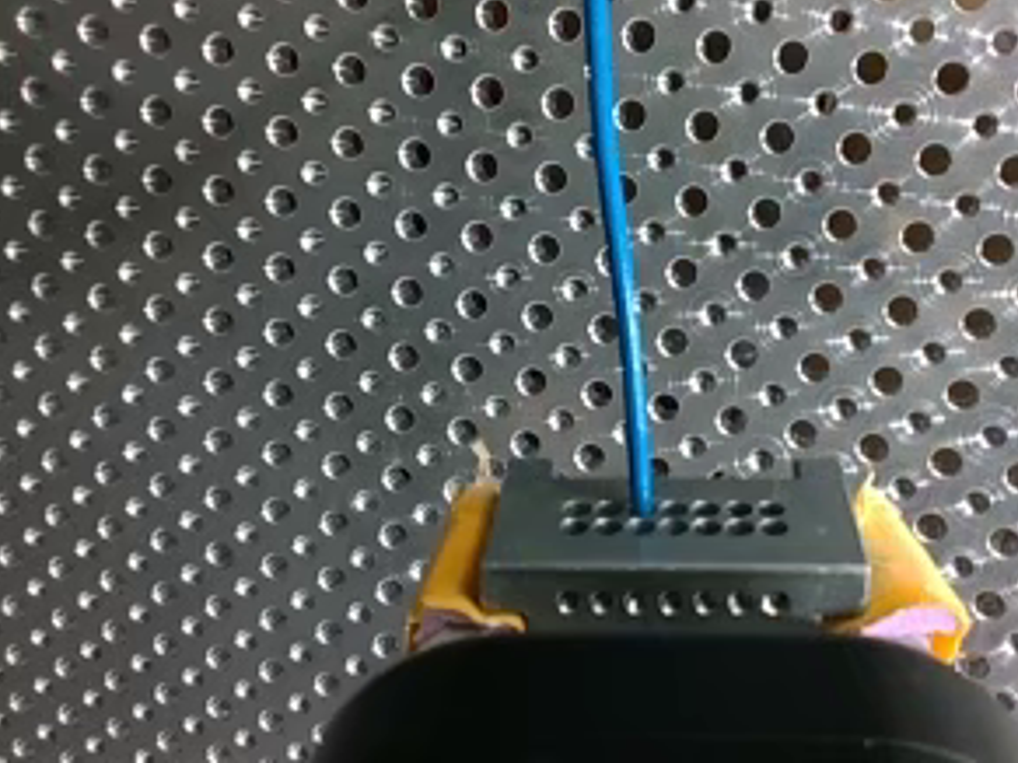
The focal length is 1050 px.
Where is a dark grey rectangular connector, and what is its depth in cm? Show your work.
Pixel: (743, 558)
Edges: (487, 547), (861, 543)
Size in the image = sqrt((861 - 487)^2 + (547 - 543)^2) = 374 px
True size: about 4.1 cm
Distance from the camera = focal length * true size / size in the image = 1050 * 4.1 / 374 = 11.5 cm
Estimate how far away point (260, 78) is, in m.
0.299
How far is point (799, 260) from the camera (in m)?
0.288
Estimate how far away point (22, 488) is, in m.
0.359
